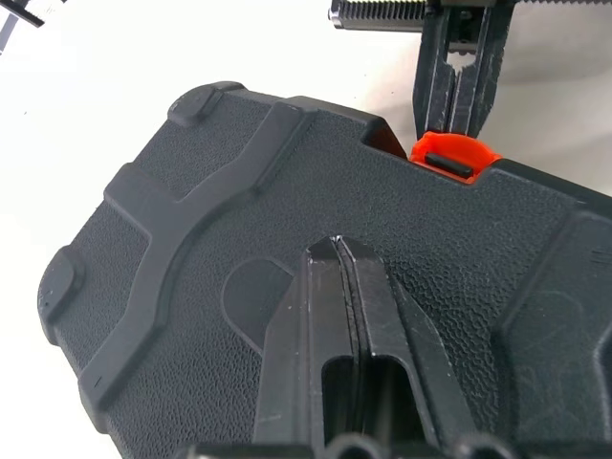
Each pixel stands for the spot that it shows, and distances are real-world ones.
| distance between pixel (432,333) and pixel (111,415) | 100 mm |
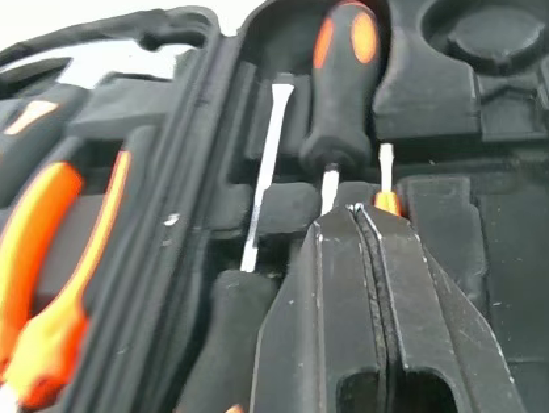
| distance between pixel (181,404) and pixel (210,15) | 170 mm |
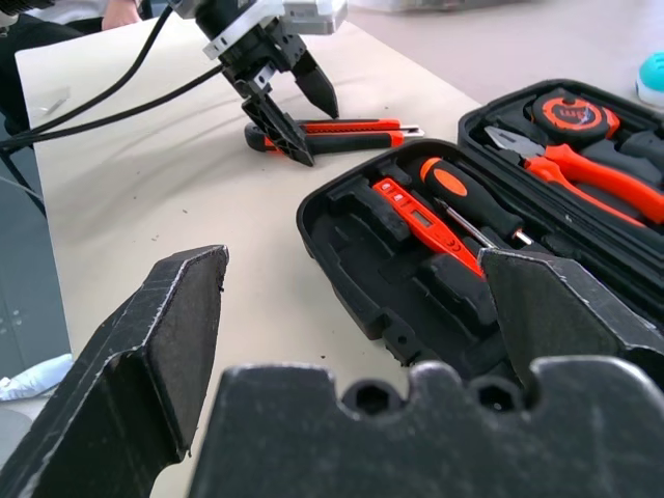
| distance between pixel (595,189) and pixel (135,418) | 307 mm |
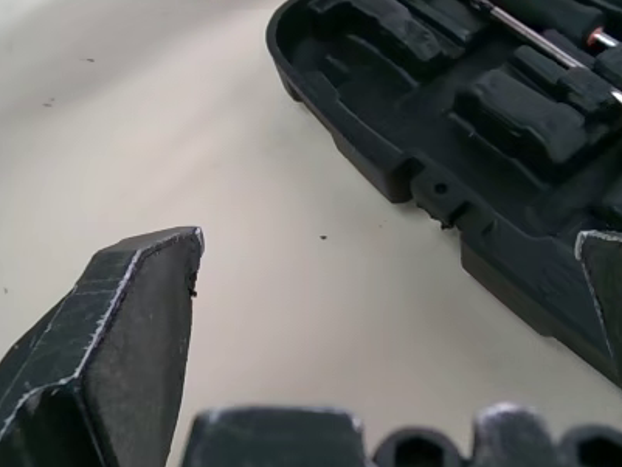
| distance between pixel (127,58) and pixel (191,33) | 34 mm |
